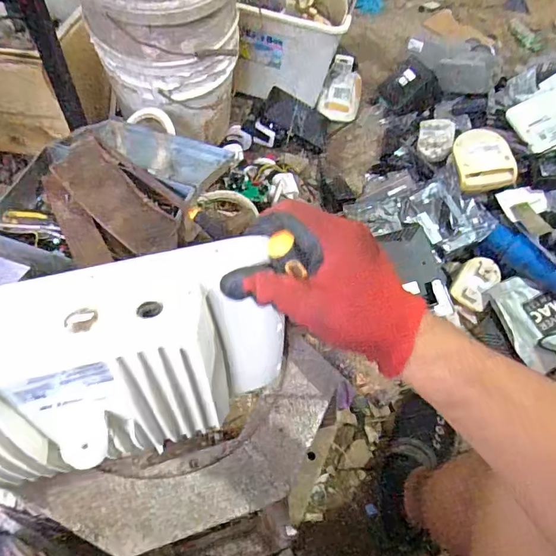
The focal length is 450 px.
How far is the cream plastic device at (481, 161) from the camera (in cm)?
101.0
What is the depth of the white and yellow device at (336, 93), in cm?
127.8
